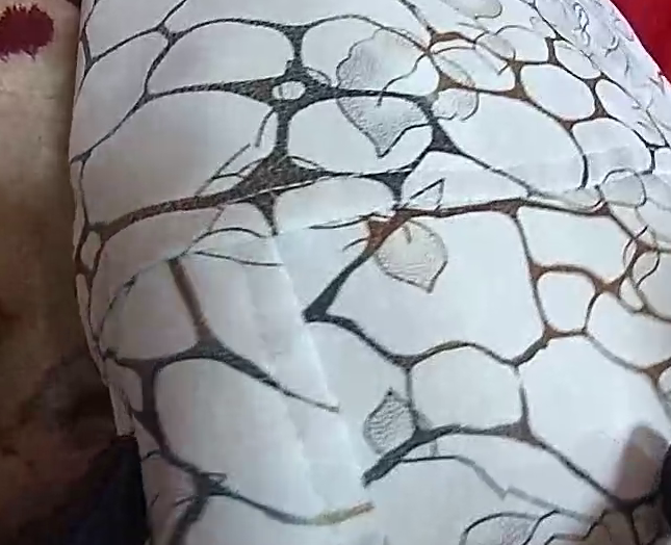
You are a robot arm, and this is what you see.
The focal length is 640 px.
How much distance lies between the spot at pixel (312,198) and the spot at pixel (17,512), point to point in centimeters? No need to be exact. Just the number.
10
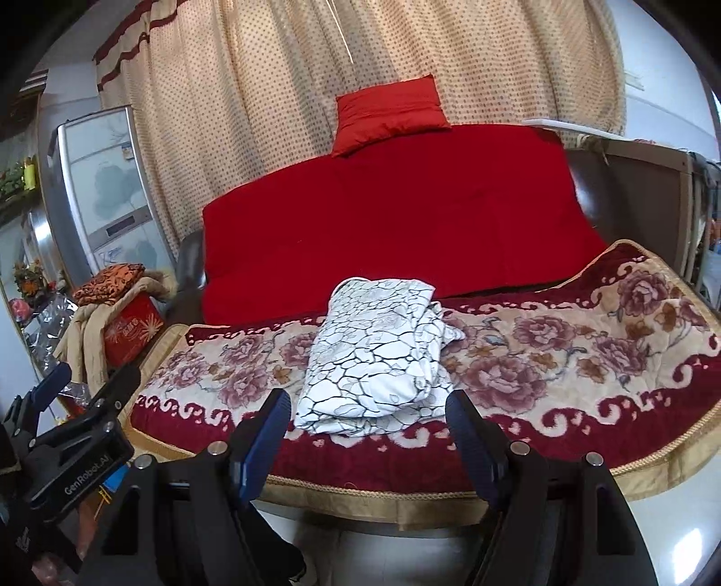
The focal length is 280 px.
How much distance lies between the spot at pixel (506,264) and the spot at pixel (353,250), point to point in centimeters? No need to be exact. Just the number.
43
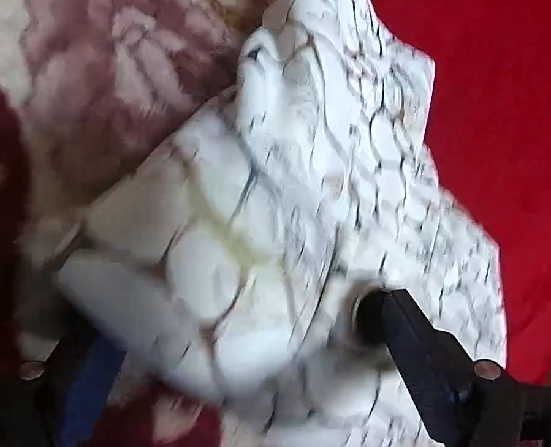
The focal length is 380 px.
How much distance lies between the spot at pixel (537,149) and the spot at pixel (254,329), point to point in centimeters? No need to be exact. Just the number.
61
